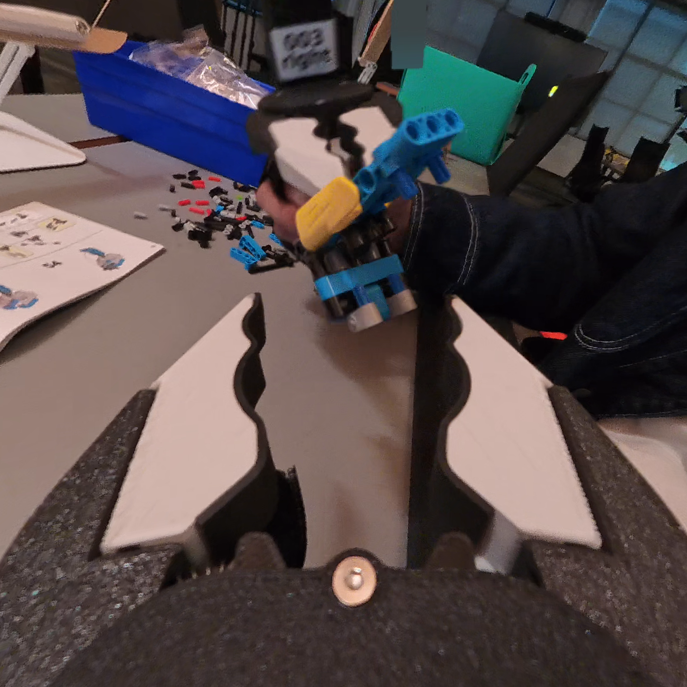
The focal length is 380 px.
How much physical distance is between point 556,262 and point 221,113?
44.4 centimetres

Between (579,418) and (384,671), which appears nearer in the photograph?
(384,671)

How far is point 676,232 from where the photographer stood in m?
0.28

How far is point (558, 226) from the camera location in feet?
1.17

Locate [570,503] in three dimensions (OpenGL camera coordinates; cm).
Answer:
(3.9, -2.7, -6.5)

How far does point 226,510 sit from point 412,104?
149.7 centimetres

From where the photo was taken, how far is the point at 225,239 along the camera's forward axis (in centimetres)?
41.8

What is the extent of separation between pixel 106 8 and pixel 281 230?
36.7cm

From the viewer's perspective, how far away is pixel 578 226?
1.179 feet

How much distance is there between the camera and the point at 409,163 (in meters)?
0.12

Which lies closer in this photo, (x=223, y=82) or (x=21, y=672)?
(x=21, y=672)

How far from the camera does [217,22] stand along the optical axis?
139.4 centimetres

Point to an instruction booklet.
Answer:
[2,271]

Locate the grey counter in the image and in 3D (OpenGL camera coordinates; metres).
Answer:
(66,380), at (-0.165, -0.021, -0.239)

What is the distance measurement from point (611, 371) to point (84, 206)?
51.9 centimetres

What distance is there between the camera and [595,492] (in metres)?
0.07

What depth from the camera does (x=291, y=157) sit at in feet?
0.59

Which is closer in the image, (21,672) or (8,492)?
(21,672)

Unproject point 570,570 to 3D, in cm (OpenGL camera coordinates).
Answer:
(3.4, -3.3, -5.6)
